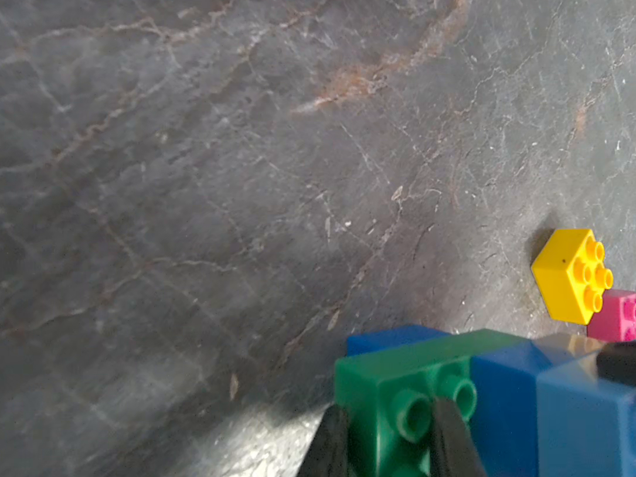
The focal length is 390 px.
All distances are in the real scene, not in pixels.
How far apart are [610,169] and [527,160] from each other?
0.10 meters

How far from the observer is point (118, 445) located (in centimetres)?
10.1

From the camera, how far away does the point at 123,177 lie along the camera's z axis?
10.0 centimetres

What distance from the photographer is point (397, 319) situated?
0.14m

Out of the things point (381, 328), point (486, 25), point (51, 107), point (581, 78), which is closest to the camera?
point (51, 107)

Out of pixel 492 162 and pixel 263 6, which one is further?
pixel 492 162

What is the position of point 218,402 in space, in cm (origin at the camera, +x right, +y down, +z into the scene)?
(-2.4, 4.0, 11.2)

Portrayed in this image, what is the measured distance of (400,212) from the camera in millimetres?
141

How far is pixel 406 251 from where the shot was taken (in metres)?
0.14

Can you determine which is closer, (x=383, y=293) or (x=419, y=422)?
(x=419, y=422)

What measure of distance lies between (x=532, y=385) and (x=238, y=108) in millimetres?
101

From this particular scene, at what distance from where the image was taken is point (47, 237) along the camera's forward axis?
0.09 meters

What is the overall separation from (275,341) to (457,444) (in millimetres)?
58

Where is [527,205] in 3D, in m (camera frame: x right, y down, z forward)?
(0.105, -0.015, 0.180)

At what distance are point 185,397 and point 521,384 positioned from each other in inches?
3.25

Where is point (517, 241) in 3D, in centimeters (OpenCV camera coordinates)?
(9.6, 0.2, 17.6)

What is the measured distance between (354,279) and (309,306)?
0.02 meters

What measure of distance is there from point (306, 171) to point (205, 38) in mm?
43

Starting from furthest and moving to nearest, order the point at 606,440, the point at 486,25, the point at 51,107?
1. the point at 486,25
2. the point at 51,107
3. the point at 606,440

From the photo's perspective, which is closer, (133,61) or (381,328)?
(133,61)

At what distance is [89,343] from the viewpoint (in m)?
0.10

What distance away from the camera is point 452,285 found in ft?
0.51

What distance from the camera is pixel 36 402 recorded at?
9.4 cm
